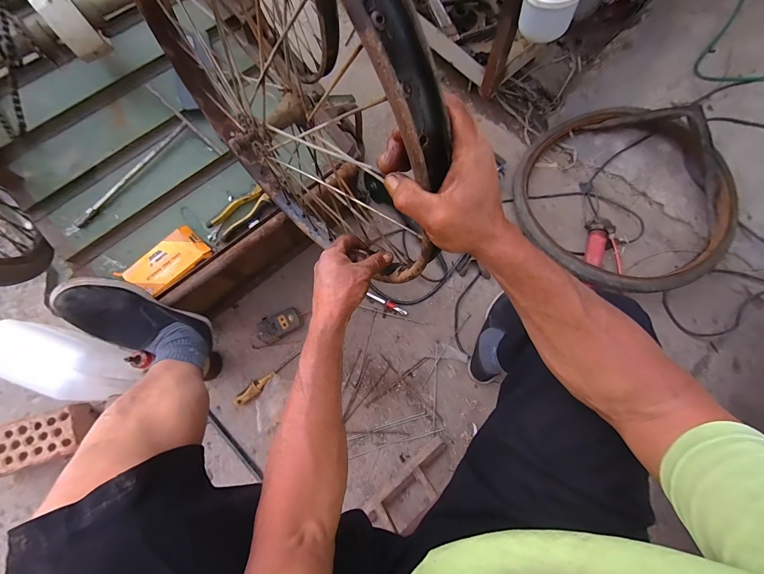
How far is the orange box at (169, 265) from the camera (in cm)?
63.1
